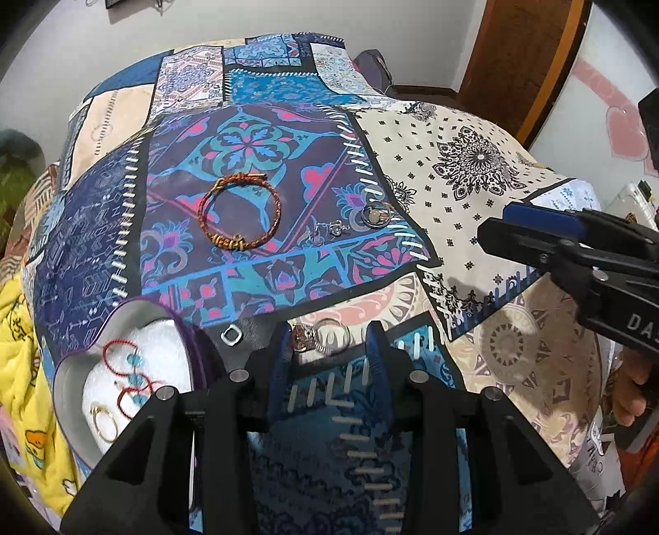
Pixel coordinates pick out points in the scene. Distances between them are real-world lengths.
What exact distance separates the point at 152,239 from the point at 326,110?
20.4 cm

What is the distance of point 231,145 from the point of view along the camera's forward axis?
0.595 feet

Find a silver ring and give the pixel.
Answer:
(319, 336)

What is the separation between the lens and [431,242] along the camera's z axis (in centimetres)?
17.6

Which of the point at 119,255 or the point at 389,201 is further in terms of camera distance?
the point at 389,201

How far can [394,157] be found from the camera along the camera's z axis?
211 mm

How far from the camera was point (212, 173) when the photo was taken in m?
0.172

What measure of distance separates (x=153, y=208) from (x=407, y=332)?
19.7 centimetres

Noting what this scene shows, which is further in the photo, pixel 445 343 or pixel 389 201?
pixel 389 201

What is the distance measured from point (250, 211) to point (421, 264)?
0.122m

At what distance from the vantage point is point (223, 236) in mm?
157

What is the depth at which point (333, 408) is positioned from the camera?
0.111 m

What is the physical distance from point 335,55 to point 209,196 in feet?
2.061

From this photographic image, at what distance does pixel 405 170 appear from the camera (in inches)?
8.27

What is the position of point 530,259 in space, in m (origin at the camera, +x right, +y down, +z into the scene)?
(0.091, -0.002, 0.089)

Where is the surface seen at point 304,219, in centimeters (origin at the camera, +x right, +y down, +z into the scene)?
(-1.8, -3.1, 17.4)

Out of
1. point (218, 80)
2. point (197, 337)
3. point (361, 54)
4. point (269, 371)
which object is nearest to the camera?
point (269, 371)

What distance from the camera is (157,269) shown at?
5.34 inches
